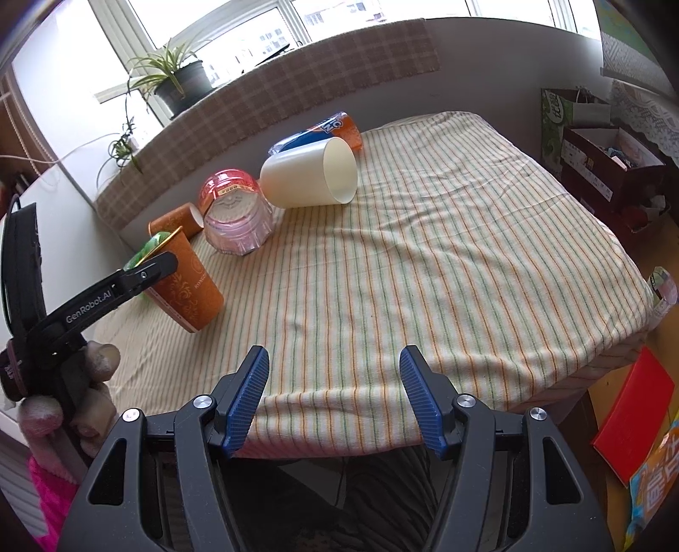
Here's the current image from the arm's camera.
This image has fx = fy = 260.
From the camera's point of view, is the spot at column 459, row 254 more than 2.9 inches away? yes
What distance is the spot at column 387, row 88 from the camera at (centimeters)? Roughly 40.2 centimeters.
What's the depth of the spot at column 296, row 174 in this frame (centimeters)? I'd say 24.9 centimeters.
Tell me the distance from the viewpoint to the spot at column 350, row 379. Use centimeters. Around 16.1 centimeters.
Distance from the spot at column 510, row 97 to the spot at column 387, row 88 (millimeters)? About 311 millimeters, straight-line.
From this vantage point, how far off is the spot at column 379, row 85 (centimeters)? 39.9 centimeters or so.
